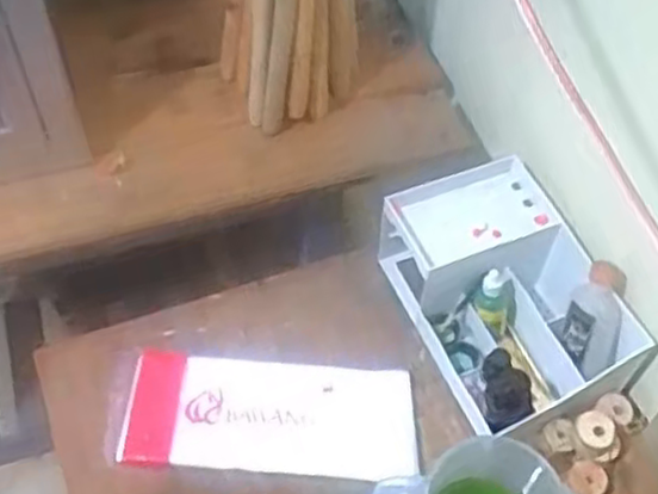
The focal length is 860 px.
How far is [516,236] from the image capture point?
0.80m

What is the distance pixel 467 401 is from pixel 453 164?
234 millimetres

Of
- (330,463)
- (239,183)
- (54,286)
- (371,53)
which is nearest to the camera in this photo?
(330,463)

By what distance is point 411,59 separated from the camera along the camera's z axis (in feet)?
3.09

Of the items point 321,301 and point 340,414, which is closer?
point 340,414

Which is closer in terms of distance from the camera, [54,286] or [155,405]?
[155,405]

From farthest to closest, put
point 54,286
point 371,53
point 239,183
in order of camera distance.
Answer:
point 54,286, point 371,53, point 239,183

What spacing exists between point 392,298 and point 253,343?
145mm

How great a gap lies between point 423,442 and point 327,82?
1.178ft

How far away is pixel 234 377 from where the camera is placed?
0.78 metres

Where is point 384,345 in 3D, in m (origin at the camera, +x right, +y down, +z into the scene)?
(0.055, 0.098, 0.854)

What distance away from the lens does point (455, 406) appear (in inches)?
30.72

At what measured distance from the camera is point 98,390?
782 millimetres

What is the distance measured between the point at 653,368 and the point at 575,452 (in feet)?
0.35

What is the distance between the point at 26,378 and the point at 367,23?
70.7 centimetres

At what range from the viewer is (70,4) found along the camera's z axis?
1148mm

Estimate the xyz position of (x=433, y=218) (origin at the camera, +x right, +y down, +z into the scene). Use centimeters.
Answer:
(9.7, -2.6, 79.6)

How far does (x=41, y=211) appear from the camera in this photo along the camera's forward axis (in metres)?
0.81

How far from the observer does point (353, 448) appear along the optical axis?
756 millimetres

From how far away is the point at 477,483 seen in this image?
2.296 feet

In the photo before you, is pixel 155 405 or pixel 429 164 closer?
pixel 155 405

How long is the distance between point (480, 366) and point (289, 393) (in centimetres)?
17.3

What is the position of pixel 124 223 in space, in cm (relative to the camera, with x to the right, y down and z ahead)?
(-18.9, -2.1, 80.5)
